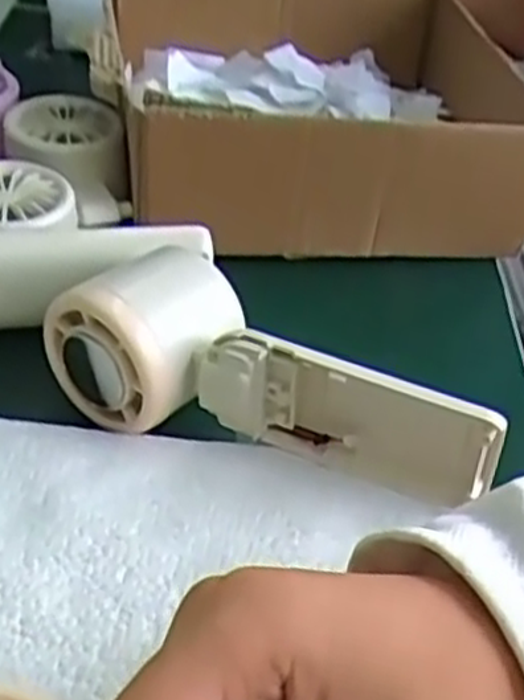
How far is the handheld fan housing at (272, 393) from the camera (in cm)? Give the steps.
Edges: (42, 320), (505, 422)
True size ≈ 17.0 cm
Size in pixels = √((505 - 42)² + (422 - 320)²) = 474 px
Focal length ≈ 920 px
Distance = focal length · true size / size in pixels = 920 · 17.0 / 474 = 33.0 cm
